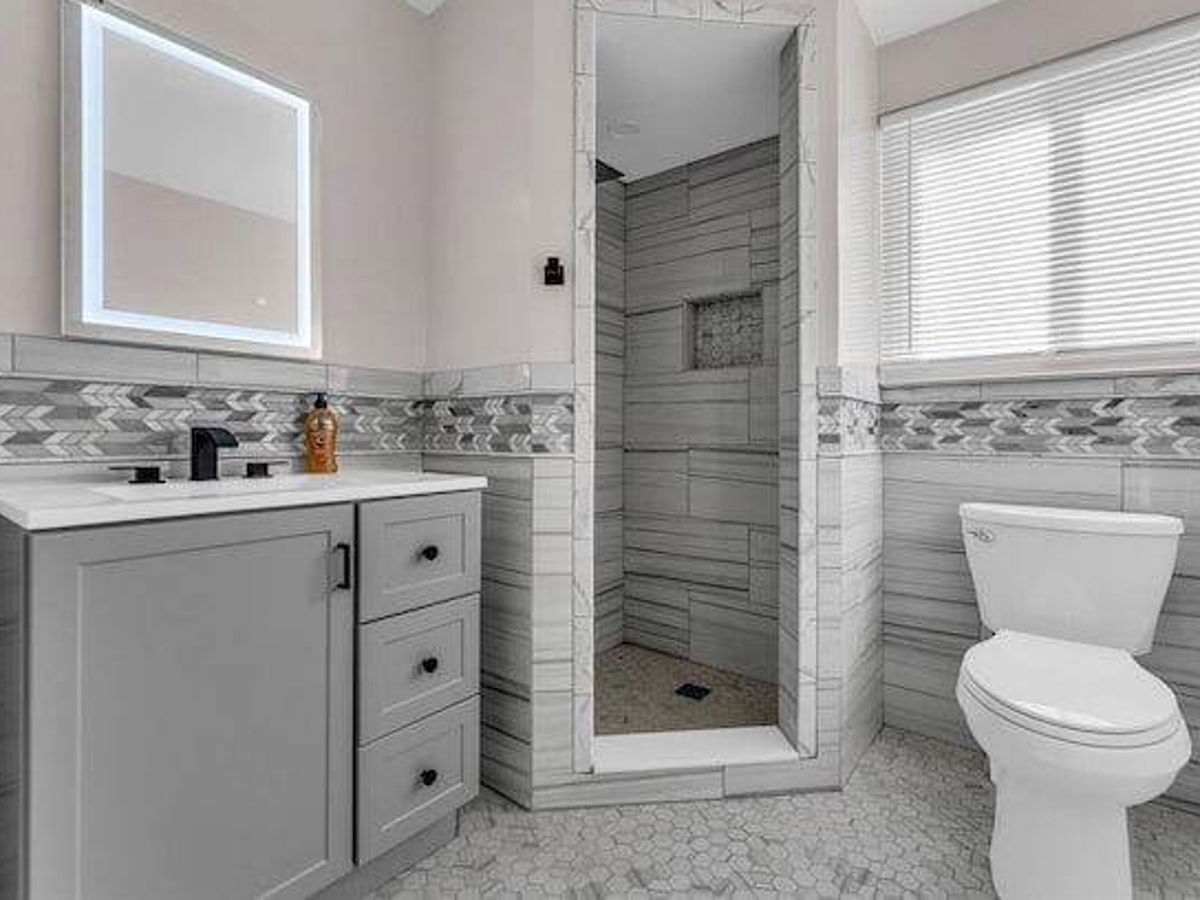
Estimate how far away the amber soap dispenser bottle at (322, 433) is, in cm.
171.6
